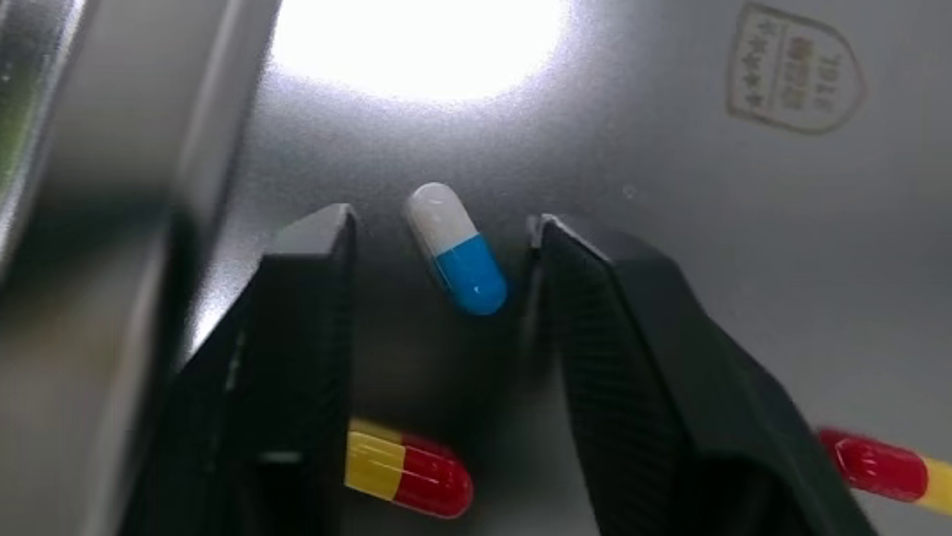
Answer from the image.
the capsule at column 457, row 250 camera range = 10.6 centimetres
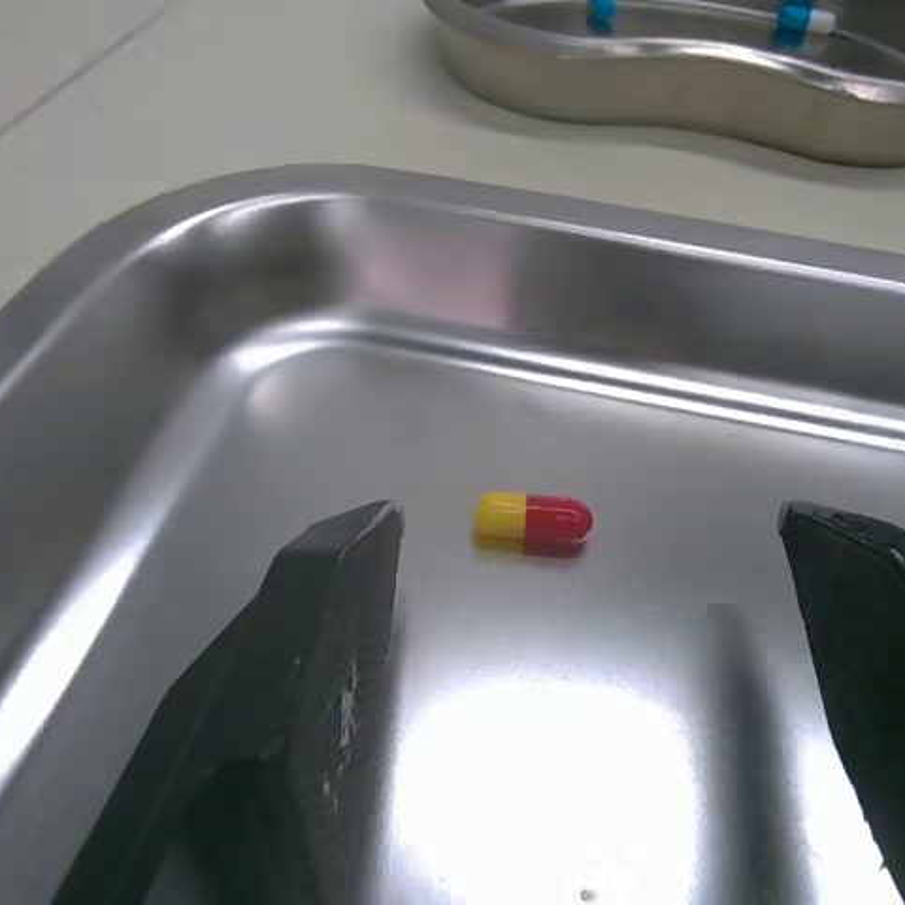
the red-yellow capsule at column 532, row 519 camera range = 11.8 centimetres
